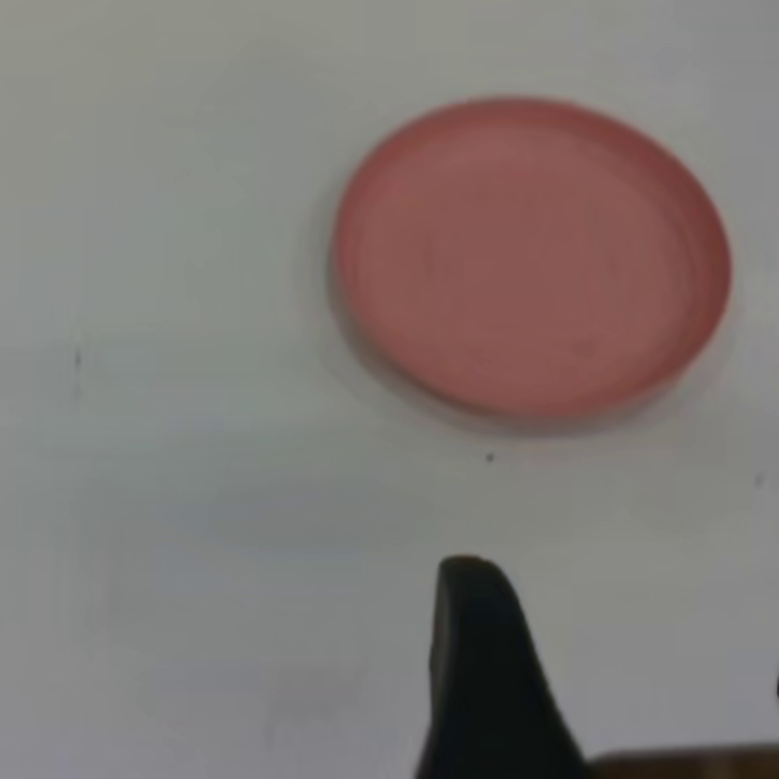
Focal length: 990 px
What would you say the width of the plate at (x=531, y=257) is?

About 7.7 inches.

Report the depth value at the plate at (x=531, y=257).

About 20.3 inches.

